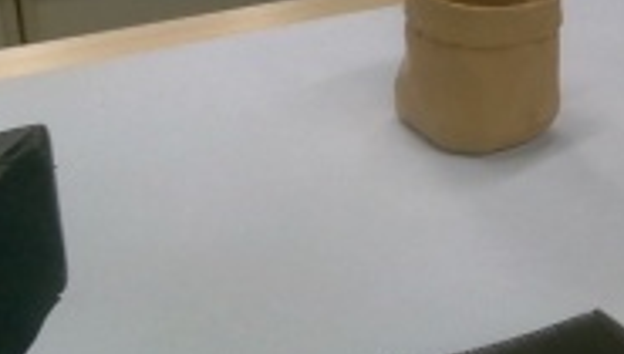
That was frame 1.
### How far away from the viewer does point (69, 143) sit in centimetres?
36.0 centimetres.

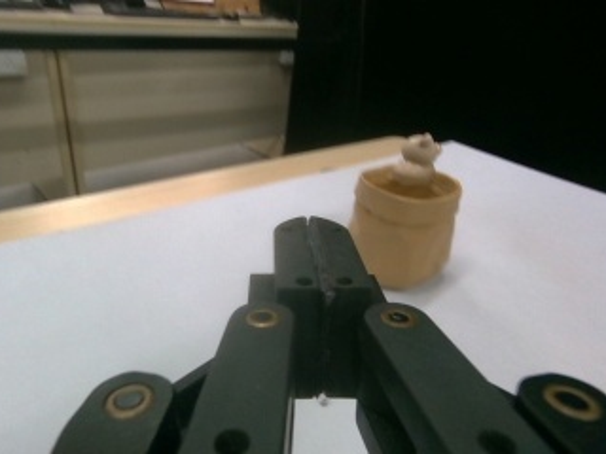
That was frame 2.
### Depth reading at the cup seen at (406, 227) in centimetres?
28.9 centimetres.

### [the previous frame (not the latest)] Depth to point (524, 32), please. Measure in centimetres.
33.0 centimetres.

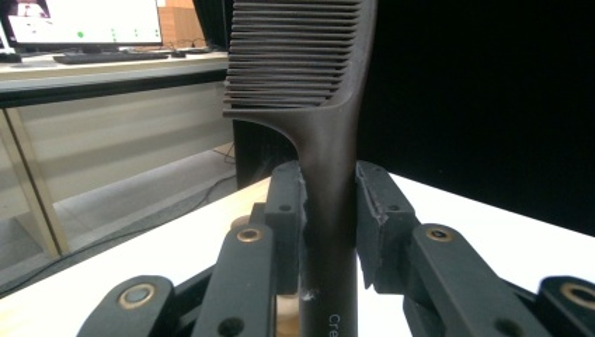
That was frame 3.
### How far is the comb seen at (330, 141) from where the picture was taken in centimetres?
8.3 centimetres.

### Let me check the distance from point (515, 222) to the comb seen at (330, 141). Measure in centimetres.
43.6 centimetres.

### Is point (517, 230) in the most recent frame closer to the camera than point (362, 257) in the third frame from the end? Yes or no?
No.

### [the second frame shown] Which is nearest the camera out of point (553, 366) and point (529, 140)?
Point (553, 366).

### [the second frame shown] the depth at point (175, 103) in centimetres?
147.5 centimetres.

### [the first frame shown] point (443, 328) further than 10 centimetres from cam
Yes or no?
Yes.

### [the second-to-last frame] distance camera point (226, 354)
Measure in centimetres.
6.0 centimetres.

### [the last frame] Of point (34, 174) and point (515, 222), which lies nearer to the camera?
Point (515, 222).

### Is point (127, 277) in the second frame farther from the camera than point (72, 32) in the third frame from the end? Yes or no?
No.

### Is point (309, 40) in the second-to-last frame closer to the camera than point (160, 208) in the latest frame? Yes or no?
Yes.

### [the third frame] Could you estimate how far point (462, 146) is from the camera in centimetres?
67.3 centimetres.

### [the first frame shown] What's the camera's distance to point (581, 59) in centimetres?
47.6 centimetres.

